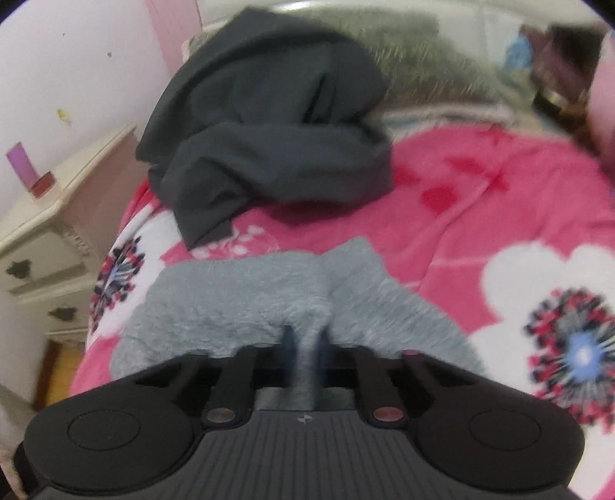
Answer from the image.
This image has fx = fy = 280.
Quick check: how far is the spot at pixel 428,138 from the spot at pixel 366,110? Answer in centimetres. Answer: Just about 10.4 centimetres.
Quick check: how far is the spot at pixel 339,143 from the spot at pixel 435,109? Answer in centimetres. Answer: Just about 22.9 centimetres.
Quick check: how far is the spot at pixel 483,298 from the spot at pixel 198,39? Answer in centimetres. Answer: Just about 57.0 centimetres.
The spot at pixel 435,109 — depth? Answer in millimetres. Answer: 358 millimetres, roughly.
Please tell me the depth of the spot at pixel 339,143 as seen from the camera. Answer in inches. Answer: It's 9.9 inches away.
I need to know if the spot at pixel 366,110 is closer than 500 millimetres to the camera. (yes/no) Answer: Yes
